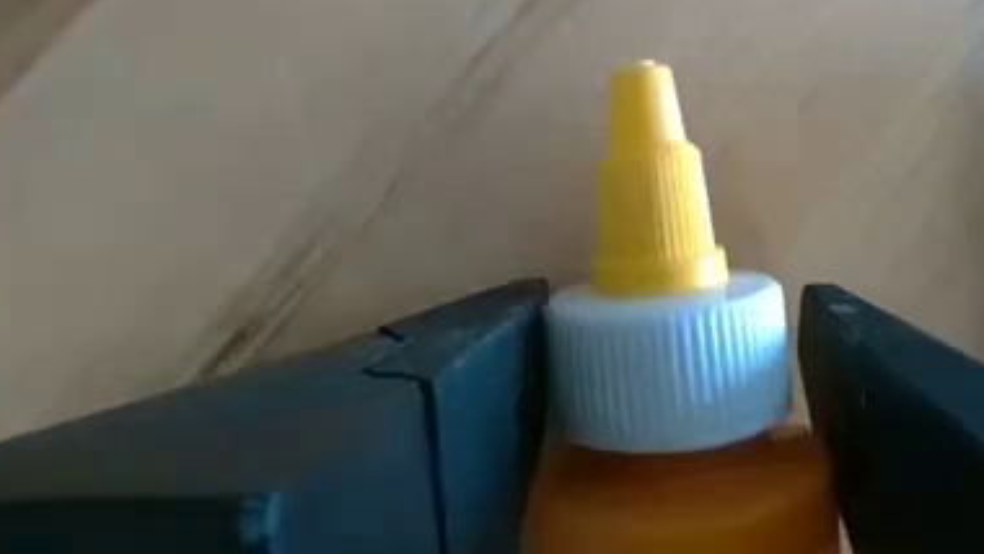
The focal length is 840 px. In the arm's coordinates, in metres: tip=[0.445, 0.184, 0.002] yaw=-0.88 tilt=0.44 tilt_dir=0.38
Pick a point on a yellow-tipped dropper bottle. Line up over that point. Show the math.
Yellow-tipped dropper bottle: at (656, 355)
Going straight down, the gripper lands at: (689, 313)
Gap right in the picture ≈ -0.008 m
Gap up in the picture ≈ -0.002 m
Picture right, in the arm's axes = (cos(yaw), sin(yaw)) = (cos(-0.88), sin(-0.88)) = (0.637, -0.771)
Picture up, in the arm's axes = (-sin(yaw), cos(yaw)) = (0.771, 0.637)
Move = gap right × picture right + gap up × picture up = -0.008 × (0.637, -0.771) + (-0.002) × (0.771, 0.637) = (-0.007, 0.005) m
New position = tip + move = (0.445, 0.184) + (-0.007, 0.005) = (0.438, 0.189) m
Distance to move = √((-0.007)² + 0.005²) = 0.009 m
Lined up to begin with (within 0.02 m)? 0.009 < 0.02, so yes
